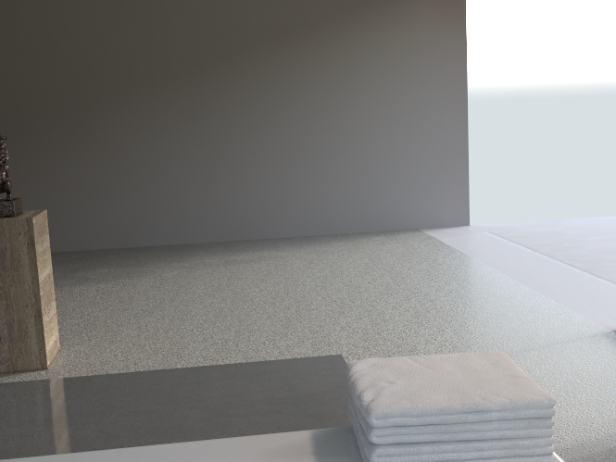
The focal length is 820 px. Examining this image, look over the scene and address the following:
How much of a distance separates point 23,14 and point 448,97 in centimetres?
370

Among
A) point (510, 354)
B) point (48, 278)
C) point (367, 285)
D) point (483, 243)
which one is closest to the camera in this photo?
point (510, 354)

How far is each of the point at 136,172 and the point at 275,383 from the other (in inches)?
163

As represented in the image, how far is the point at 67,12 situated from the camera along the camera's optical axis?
689cm

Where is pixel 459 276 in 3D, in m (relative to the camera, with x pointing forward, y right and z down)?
(5.35, 0.99, 0.30)

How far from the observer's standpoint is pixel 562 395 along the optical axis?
3.09m

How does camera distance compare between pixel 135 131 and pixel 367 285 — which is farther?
pixel 135 131

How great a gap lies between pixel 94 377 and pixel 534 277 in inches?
114

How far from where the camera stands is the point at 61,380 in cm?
359

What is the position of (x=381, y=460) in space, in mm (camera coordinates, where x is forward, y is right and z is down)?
(1317, 118, 370)

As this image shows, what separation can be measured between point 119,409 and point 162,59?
4.44m

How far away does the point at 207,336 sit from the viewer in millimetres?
4181

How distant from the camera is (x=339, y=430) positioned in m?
1.56

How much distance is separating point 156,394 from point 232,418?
46 centimetres

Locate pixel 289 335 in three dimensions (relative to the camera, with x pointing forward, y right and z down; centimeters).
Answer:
(412, -9, 53)

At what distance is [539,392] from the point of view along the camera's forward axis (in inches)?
53.1

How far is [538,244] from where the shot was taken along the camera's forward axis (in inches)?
251

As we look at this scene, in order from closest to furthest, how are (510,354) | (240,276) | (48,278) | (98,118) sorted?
(510,354) → (48,278) → (240,276) → (98,118)

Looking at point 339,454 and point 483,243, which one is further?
point 483,243

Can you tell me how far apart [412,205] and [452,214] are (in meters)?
0.39

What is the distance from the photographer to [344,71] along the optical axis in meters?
7.24

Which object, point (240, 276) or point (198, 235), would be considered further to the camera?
point (198, 235)

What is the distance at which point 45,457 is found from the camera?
1.51 m
